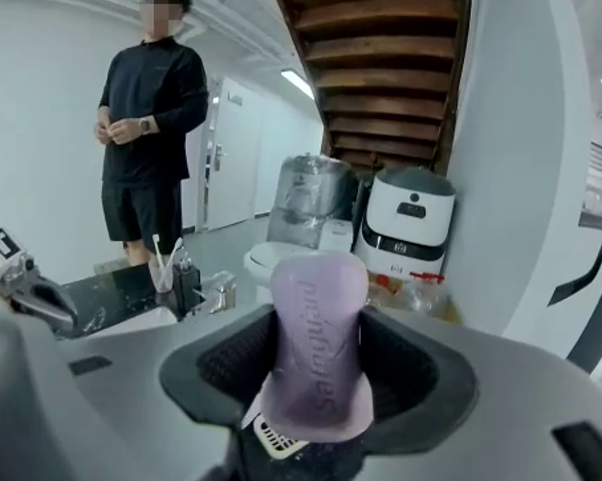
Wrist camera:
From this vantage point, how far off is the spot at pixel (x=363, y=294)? 0.10 m.
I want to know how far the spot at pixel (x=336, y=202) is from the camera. 1.44 m.
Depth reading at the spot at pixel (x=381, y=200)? 1.13 m.
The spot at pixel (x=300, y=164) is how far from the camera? 1.41 m.
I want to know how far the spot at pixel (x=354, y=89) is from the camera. 1.45 m.
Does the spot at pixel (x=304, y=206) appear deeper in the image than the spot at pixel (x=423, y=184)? Yes.
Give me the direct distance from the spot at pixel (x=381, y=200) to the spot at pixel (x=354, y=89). 1.17 m.
